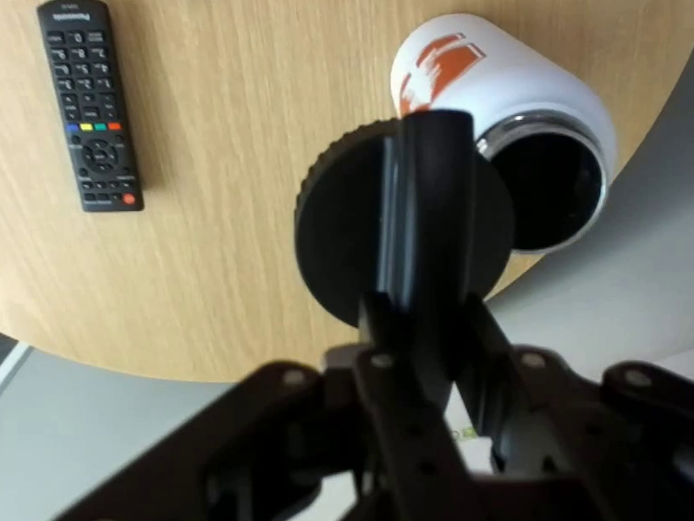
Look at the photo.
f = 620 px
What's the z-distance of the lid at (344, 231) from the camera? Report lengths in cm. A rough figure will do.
Close to 18 centimetres.

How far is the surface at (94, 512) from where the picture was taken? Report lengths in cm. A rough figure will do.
Maybe 8 centimetres.

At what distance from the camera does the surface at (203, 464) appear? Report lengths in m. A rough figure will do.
It's about 0.09 metres away.

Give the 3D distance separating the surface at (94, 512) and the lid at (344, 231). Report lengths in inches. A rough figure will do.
I get 4 inches.

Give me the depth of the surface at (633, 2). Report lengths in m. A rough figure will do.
Somewhere near 0.44 metres.

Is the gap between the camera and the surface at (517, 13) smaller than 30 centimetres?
Nope

